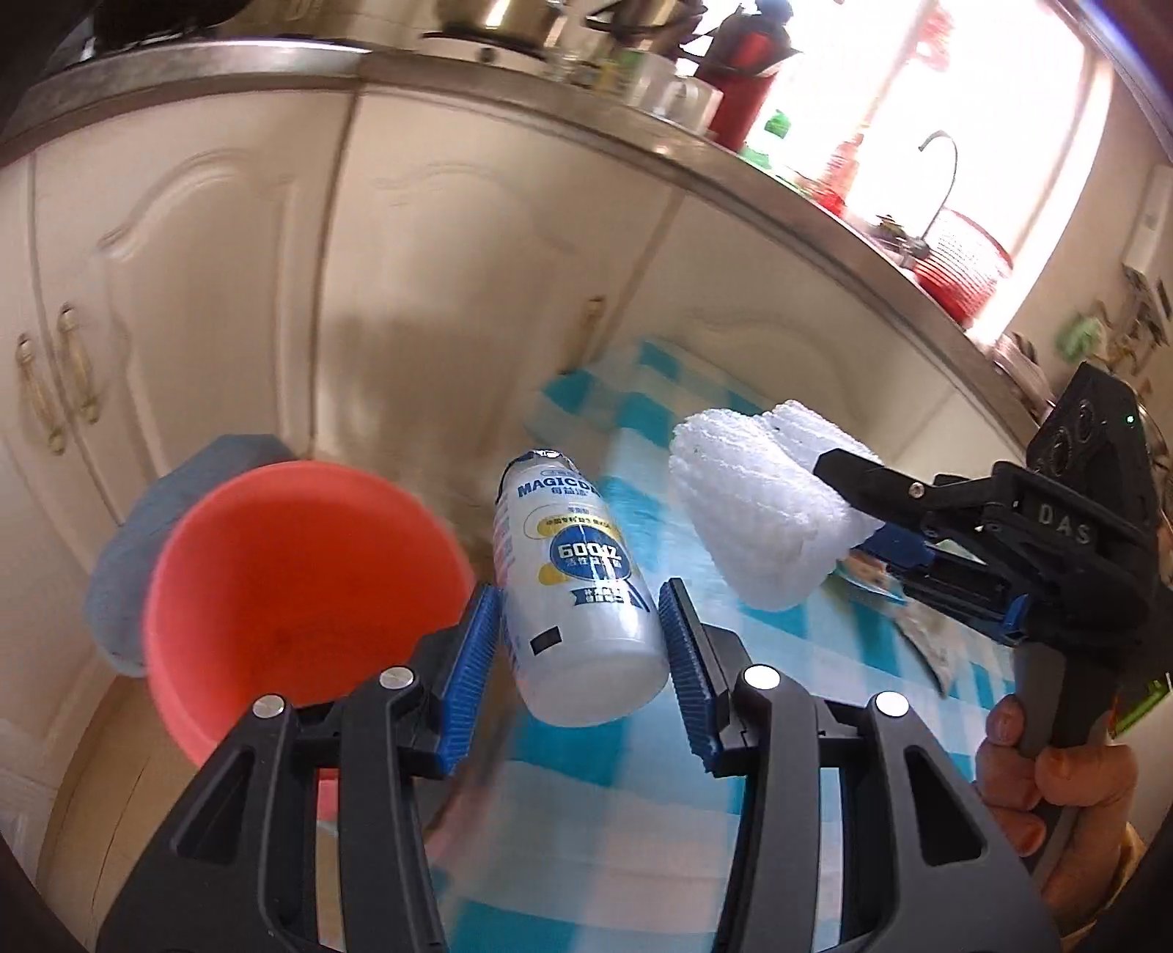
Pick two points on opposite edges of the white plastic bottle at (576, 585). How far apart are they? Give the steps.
Real size ≈ 3.7 cm
Opposite edges: (502, 603), (638, 571)
Size in pixels = √((638 - 502)² + (603 - 571)²) = 140 px
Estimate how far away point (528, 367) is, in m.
0.552
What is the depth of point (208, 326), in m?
0.368
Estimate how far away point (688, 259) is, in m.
0.423
